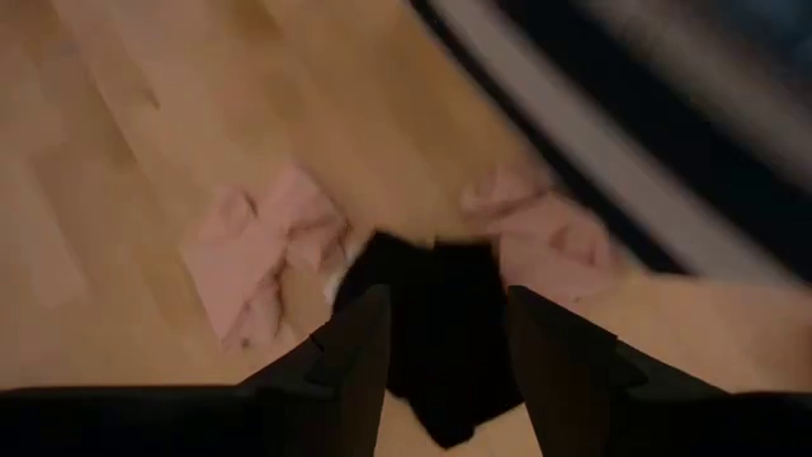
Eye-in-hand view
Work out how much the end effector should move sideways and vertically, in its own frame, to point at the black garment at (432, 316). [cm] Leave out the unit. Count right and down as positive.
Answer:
[0.9, 13.1]
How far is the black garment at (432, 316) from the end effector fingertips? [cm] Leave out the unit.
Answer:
23.8
